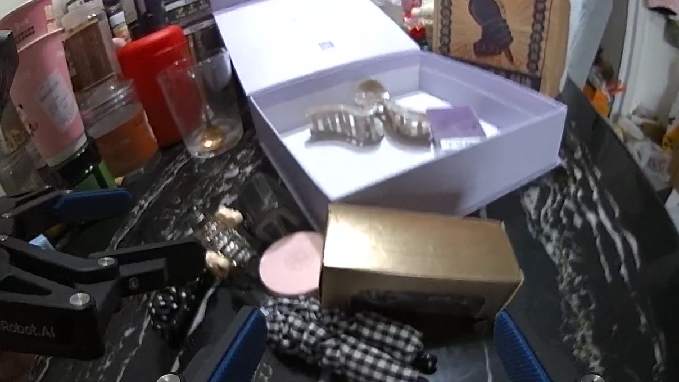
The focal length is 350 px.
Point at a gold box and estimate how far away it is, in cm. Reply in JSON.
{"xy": [386, 258], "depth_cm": 16.3}
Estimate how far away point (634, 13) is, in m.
1.280
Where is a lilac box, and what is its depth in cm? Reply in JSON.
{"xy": [302, 35], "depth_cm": 38.9}
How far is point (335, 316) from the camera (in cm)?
17.1
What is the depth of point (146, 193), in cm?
32.2
